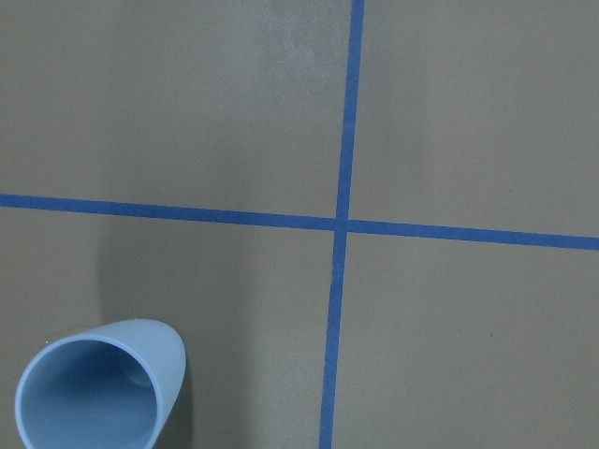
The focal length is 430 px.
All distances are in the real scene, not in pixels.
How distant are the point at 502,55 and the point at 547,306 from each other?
205 mm

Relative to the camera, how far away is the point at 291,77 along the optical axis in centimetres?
34.4

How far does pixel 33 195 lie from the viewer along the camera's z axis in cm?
33.7

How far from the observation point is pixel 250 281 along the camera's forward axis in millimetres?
339

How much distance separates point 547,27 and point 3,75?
0.44 m

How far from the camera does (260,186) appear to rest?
1.119 feet

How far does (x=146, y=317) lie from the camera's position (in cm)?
33.7

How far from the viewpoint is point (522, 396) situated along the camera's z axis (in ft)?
1.12

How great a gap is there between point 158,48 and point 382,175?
0.20m

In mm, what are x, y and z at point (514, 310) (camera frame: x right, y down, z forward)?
(170, 69, 343)

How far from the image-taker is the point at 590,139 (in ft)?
1.14

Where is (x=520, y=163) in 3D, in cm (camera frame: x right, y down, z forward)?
(17.7, -4.8, 34.6)

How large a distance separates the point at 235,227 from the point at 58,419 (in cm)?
17.0

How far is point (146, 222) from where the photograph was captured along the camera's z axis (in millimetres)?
339

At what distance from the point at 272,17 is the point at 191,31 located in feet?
0.22

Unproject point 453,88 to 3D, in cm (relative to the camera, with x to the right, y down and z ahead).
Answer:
(12.3, -10.8, 34.6)

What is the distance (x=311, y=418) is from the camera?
0.34 m

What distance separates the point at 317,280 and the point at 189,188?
12.4 cm
